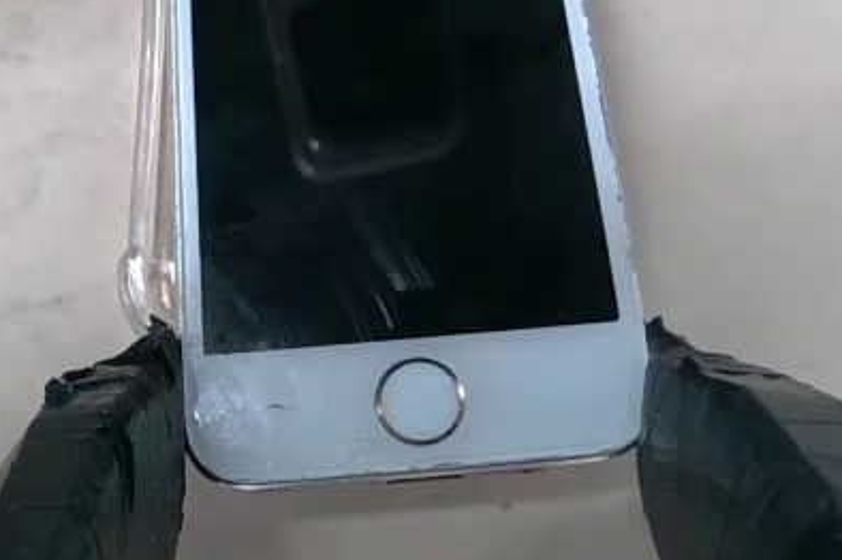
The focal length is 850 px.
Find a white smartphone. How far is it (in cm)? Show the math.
Pixel: (409, 291)
Opposite edges: (178, 142), (605, 124)
Size in pixels = sqrt((605 - 178)^2 + (142 - 124)^2) = 427 px
Actual size: about 5.5 cm
Depth = focal length * actual size / size in pixels = 850 * 5.5 / 427 = 10.9 cm
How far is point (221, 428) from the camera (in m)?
0.099
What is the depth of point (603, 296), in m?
0.101
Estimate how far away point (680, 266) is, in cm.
11.7
